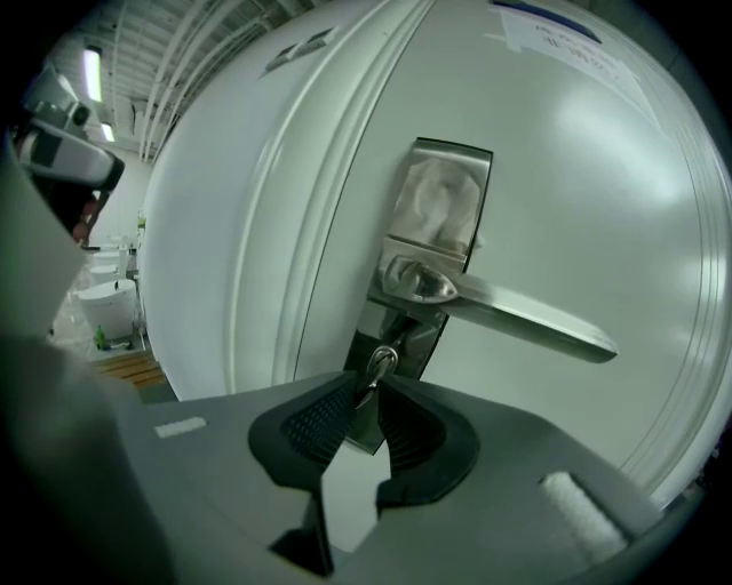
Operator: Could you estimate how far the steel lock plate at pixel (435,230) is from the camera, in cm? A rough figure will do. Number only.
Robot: 12
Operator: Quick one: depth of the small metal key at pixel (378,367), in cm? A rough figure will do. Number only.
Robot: 14
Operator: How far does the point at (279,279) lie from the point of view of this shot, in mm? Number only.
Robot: 173
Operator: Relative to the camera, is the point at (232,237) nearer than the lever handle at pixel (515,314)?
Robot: No.
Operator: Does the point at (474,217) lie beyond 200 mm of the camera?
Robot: No.
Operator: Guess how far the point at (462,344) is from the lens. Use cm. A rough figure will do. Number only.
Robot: 12
